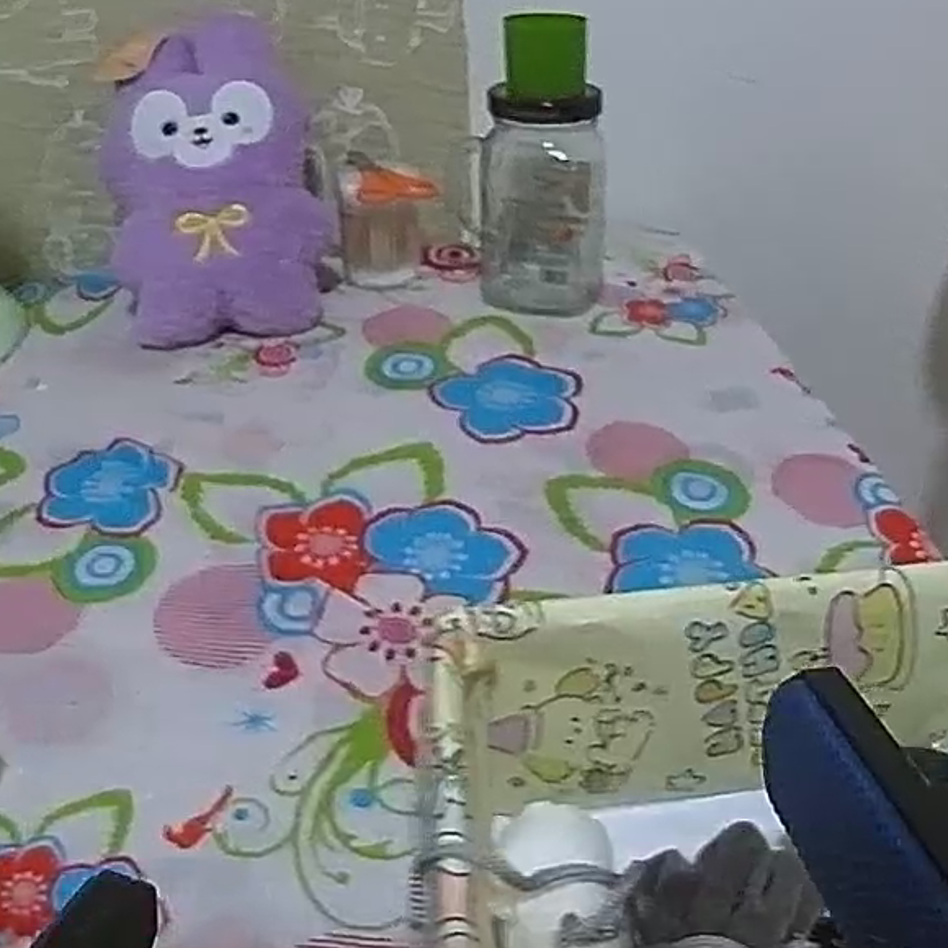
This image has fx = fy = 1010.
**Is the purple plush toy more than 20 cm wide, edge to edge?**
No.

